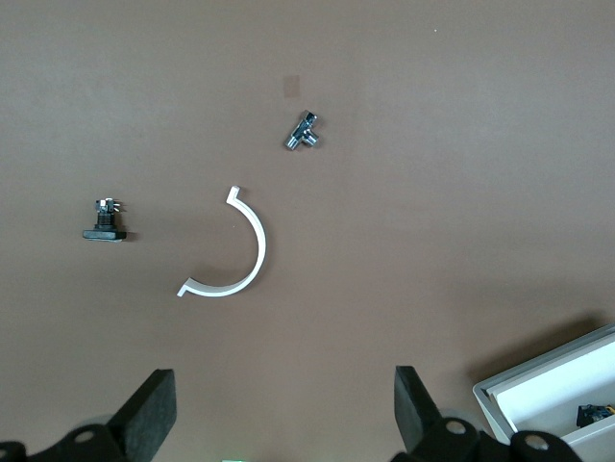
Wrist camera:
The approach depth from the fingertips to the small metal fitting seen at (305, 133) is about 386 millimeters.
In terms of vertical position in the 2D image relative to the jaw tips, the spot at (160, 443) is further down.
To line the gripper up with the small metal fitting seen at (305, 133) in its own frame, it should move 2 millimeters right and 175 millimeters up.
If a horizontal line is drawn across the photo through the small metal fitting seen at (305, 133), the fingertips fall below it.
